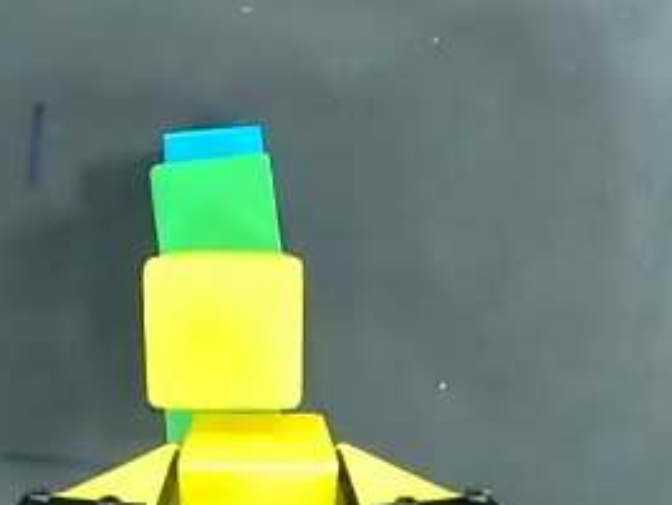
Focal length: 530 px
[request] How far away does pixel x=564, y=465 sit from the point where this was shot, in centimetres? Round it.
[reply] 22 centimeters.
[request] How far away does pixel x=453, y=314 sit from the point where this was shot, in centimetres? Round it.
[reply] 20 centimeters.
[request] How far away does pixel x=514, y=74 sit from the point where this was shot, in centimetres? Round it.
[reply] 21 centimeters.
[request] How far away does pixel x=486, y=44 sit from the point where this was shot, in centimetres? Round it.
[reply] 20 centimeters.
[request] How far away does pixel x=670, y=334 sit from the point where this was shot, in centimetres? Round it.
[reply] 23 centimeters.
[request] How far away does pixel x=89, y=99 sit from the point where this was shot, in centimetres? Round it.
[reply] 18 centimeters.
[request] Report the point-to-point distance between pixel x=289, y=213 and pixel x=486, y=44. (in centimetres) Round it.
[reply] 11 centimeters.
